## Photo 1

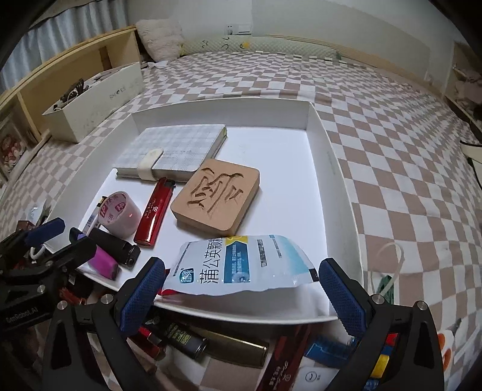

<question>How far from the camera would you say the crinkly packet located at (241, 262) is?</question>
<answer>Approximately 116 millimetres.</answer>
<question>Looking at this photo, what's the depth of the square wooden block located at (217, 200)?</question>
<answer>Approximately 162 millimetres.</answer>
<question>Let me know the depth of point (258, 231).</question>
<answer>Approximately 166 millimetres.</answer>
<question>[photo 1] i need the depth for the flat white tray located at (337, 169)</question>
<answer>Approximately 143 millimetres.</answer>
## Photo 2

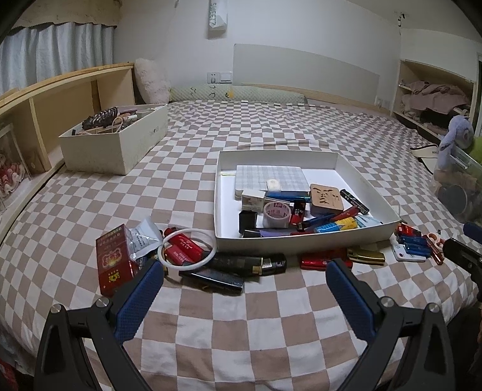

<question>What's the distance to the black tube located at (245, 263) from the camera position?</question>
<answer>Approximately 232 millimetres.</answer>
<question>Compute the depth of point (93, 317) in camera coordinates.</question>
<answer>Approximately 48 millimetres.</answer>
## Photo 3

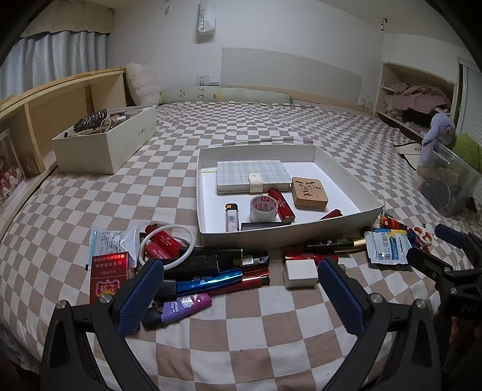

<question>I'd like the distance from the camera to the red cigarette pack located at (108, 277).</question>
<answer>Approximately 159 millimetres.</answer>
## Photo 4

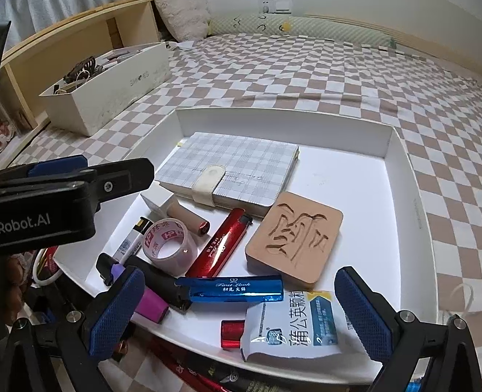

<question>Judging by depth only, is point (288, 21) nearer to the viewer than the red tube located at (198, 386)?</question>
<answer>Nope.</answer>
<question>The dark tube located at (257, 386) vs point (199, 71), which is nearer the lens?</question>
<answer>The dark tube located at (257, 386).</answer>
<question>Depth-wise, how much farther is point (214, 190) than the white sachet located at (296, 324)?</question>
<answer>Approximately 104 millimetres.</answer>
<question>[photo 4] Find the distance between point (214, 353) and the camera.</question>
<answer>Approximately 116 millimetres.</answer>
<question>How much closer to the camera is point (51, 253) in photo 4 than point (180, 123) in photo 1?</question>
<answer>78 millimetres.</answer>
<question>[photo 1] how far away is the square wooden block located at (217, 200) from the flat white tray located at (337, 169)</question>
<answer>Approximately 109 millimetres.</answer>
